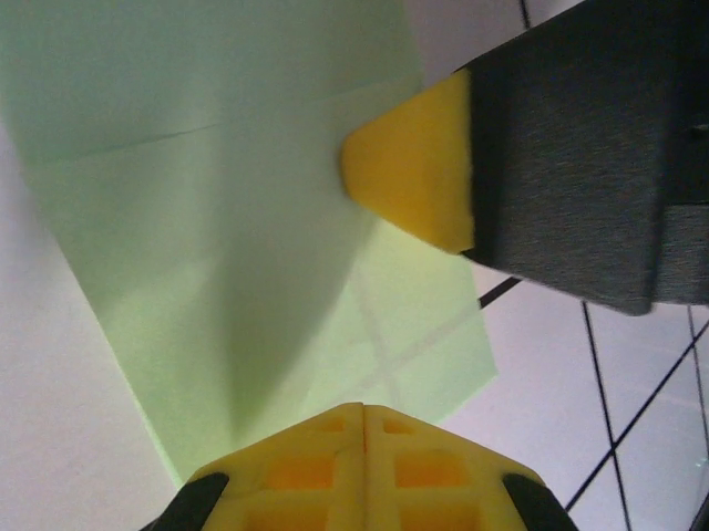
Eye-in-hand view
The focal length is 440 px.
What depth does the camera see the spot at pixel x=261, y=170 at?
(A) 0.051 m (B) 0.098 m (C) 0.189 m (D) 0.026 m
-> B
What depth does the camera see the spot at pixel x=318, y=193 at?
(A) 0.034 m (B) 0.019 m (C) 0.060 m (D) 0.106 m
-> D
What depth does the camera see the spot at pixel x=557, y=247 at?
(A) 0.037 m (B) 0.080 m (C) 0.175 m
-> B
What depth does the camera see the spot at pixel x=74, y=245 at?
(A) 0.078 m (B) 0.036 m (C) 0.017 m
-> A
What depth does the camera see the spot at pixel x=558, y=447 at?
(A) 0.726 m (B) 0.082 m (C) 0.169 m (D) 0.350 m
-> C
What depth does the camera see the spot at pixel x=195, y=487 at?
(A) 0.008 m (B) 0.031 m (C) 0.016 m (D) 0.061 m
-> D
